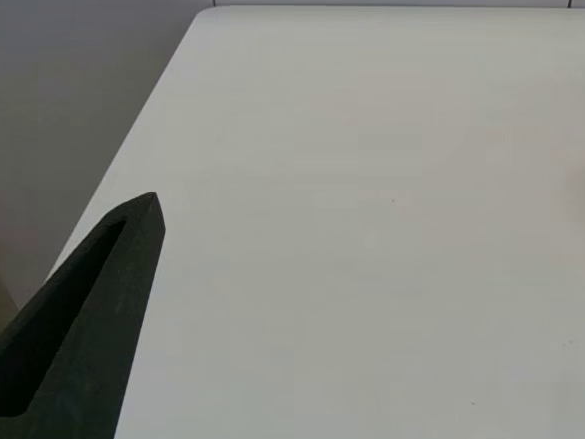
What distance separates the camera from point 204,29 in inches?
27.53

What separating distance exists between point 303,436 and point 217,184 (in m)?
0.22

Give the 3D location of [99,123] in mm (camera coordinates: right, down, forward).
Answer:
(-249, -125, 883)

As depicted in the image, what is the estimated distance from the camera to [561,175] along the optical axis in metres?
0.47

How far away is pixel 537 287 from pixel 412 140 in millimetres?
180

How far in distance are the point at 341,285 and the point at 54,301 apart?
0.31 metres

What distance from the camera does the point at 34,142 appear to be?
0.92 m

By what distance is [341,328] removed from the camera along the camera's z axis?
368 millimetres

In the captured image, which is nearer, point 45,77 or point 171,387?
point 171,387

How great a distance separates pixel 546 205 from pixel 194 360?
0.26 metres

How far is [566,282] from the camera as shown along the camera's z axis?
1.260 ft

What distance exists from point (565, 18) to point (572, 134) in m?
0.25

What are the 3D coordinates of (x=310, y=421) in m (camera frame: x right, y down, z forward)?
(0.010, 0.102, 0.322)

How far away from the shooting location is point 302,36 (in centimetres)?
67.8

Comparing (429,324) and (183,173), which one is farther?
(183,173)

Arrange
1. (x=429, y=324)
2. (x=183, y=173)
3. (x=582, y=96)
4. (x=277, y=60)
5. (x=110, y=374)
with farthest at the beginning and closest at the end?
(x=277, y=60) > (x=582, y=96) > (x=183, y=173) > (x=429, y=324) > (x=110, y=374)

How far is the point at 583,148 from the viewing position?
1.624ft

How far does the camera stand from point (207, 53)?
2.150ft

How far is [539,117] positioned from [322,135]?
18.8 centimetres

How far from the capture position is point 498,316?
1.201 ft

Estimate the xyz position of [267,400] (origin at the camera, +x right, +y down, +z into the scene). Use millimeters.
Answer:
(-12, 94, 334)

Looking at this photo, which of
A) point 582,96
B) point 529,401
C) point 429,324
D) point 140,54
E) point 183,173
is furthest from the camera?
point 140,54

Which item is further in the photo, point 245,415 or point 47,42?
point 47,42
